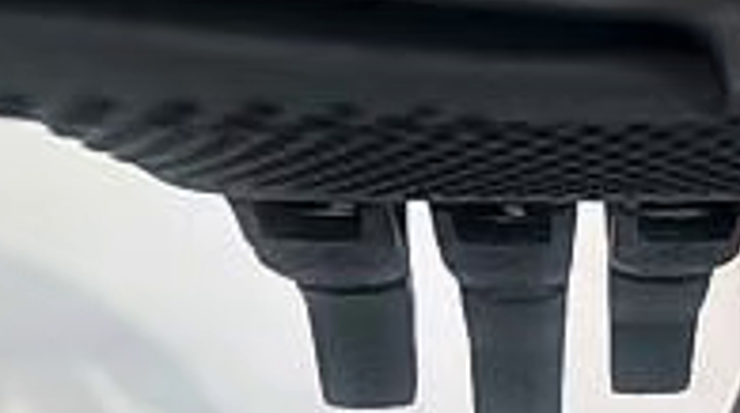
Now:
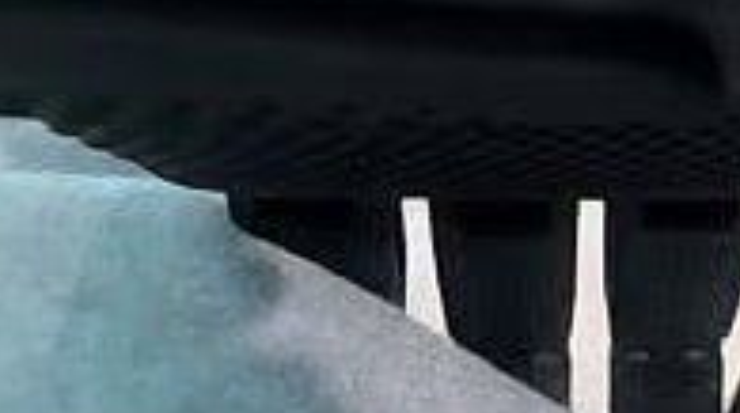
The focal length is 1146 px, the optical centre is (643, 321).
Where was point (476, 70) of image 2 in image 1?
on the gripper
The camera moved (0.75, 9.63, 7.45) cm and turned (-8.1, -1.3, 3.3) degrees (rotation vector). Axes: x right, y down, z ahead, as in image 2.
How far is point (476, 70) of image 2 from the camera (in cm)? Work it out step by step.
Same point in image 1: it moves with the camera, so can't triangulate
Estimated depth: about 7.0 cm
